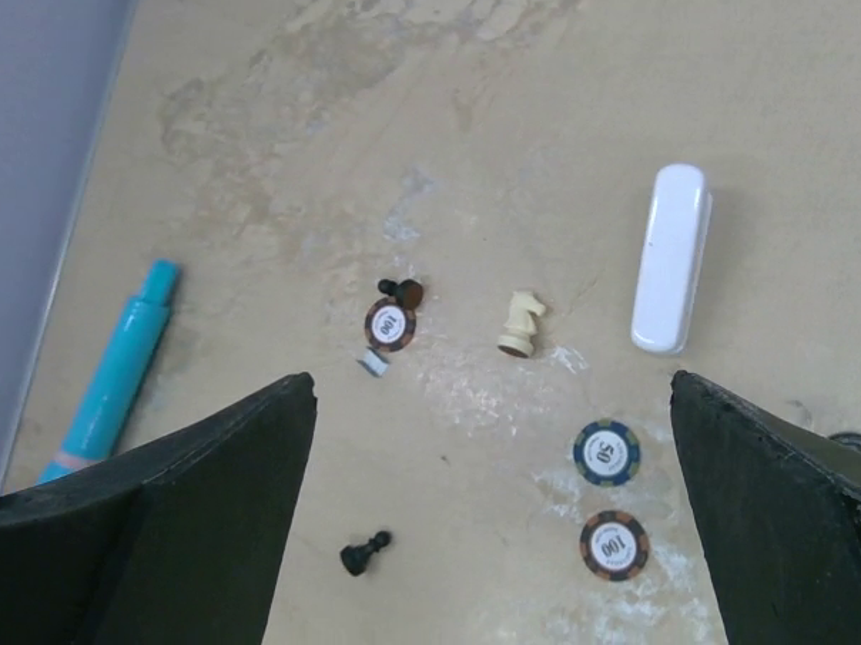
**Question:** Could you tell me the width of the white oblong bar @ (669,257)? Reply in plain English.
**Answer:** A grasp on the white oblong bar @ (669,257) requires a jaw opening of about 33mm.

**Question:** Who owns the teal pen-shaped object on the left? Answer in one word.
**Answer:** Unknown

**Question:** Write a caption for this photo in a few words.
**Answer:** Chess pieces and poker chips on a worn surface

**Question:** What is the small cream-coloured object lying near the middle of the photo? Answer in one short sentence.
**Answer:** It is a knight chess piece.

